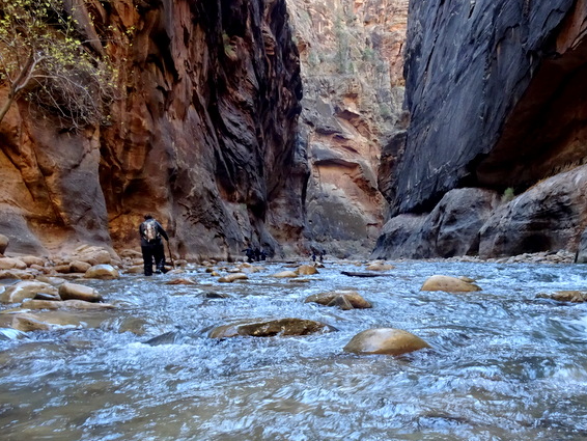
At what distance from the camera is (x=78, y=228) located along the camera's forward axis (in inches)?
384

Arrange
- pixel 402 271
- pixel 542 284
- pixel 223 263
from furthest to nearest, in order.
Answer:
pixel 223 263 > pixel 402 271 > pixel 542 284

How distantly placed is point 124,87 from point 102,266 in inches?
228

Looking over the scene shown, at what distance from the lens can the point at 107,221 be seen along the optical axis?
10.9m

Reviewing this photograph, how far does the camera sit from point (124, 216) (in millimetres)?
12649

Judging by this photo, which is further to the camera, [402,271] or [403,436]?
[402,271]

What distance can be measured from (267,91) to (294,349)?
1017 inches

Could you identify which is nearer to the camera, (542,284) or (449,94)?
(542,284)

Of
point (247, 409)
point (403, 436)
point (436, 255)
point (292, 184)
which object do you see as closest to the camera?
point (403, 436)

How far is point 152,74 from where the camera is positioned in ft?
43.4

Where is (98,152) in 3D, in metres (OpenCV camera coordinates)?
(-4.69, -1.68, 10.68)

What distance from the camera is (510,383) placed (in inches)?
84.6

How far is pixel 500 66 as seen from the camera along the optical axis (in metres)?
15.8

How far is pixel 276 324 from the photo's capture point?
3.54m

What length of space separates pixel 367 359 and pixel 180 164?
13171mm

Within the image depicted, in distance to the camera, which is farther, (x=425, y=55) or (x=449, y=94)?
(x=425, y=55)

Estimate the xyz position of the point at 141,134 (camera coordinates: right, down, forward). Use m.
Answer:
(-4.32, -2.49, 12.56)

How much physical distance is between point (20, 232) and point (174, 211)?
6.09 m

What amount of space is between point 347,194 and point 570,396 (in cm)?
5167

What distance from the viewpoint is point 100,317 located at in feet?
13.8

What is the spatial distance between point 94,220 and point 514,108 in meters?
13.6

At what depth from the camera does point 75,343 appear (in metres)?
3.20

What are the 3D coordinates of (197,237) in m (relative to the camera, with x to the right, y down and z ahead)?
(-3.36, 0.55, 15.65)
